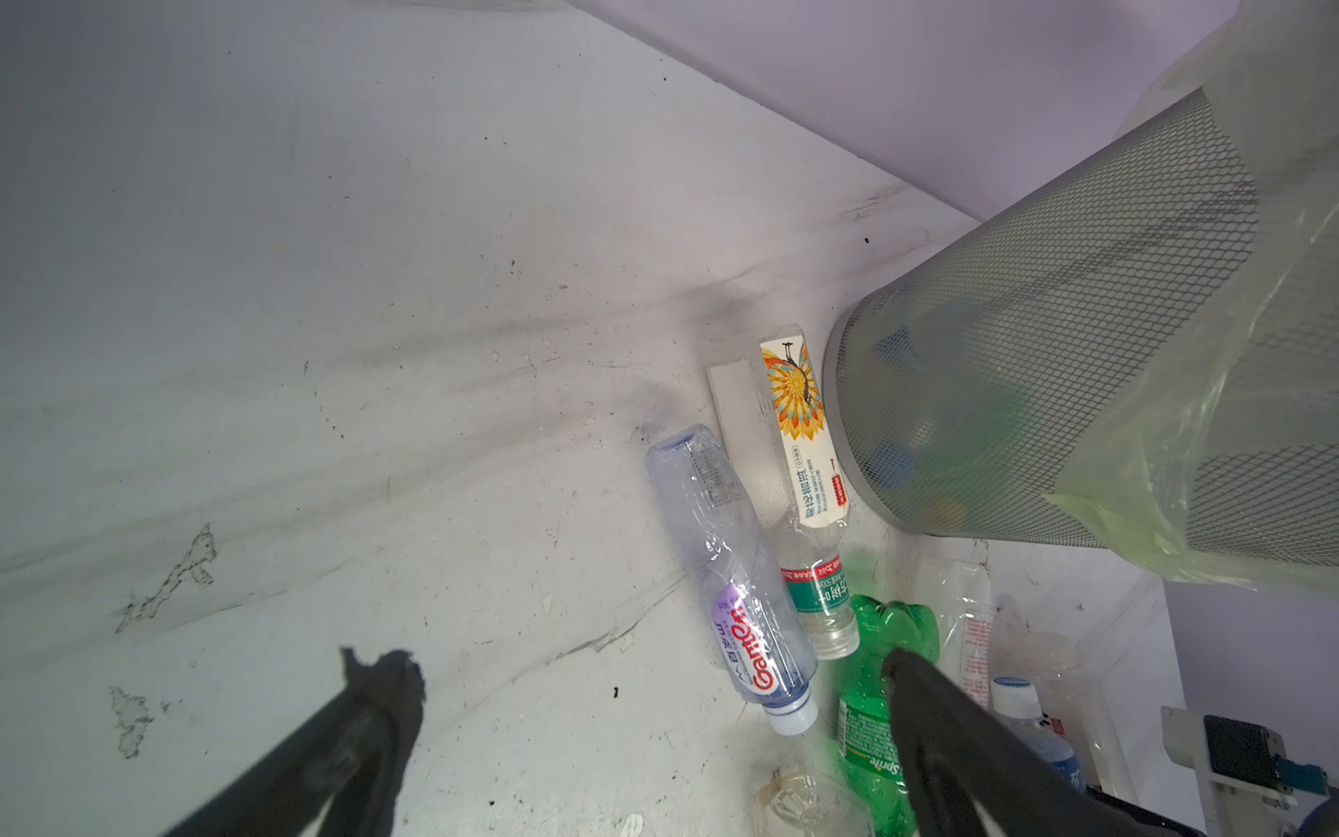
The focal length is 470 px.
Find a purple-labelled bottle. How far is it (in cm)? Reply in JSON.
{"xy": [731, 579], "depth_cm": 27.7}
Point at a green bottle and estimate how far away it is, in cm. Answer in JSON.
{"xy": [863, 732], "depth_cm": 31.0}
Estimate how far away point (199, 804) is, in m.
0.202
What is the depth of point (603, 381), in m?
0.319
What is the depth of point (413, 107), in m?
0.302
